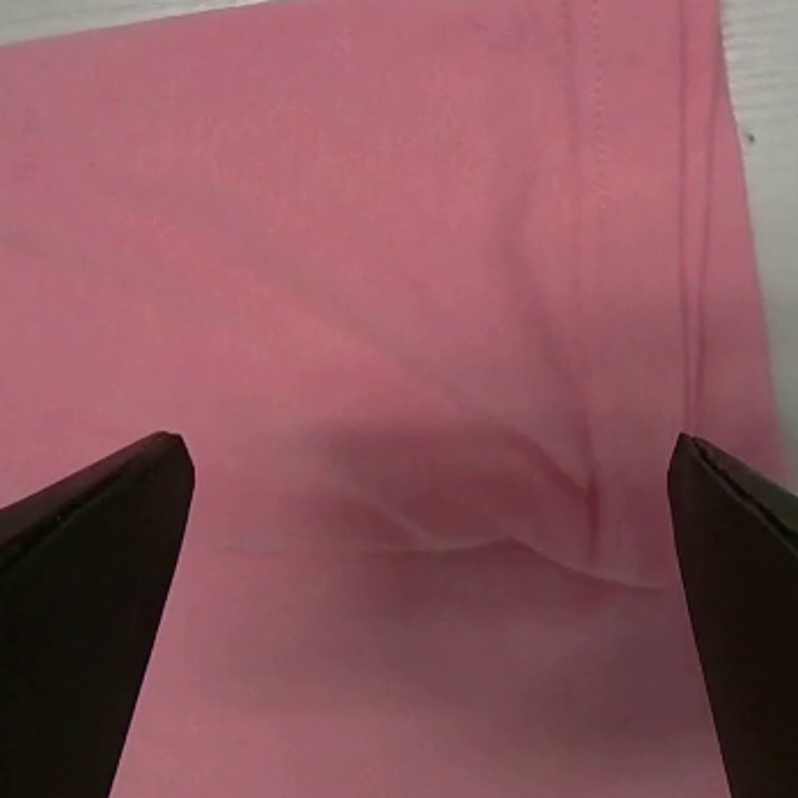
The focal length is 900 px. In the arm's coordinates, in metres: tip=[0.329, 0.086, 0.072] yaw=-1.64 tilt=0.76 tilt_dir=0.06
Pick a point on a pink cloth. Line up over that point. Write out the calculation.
Pink cloth: at (407, 244)
Where the gripper would land: (469, 399)
Gap right in the picture: about -0.014 m
Gap up in the picture: about 0.035 m
Picture right, in the arm's axes = (cos(yaw), sin(yaw)) = (cos(-1.64), sin(-1.64)) = (-0.069, -0.998)
Picture up, in the arm's axes = (-sin(yaw), cos(yaw)) = (0.998, -0.069)
Move = gap right * picture right + gap up * picture up = -0.014 * (-0.069, -0.998) + 0.035 * (0.998, -0.069) = (0.036, 0.012) m
Goal = tip + move = (0.329, 0.086) + (0.036, 0.012) = (0.365, 0.098) m
Distance to move = sqrt(0.036^2 + 0.012^2) = 0.038 m
Lined up to begin with (within 0.02 m)? 0.038 >= 0.02, so no
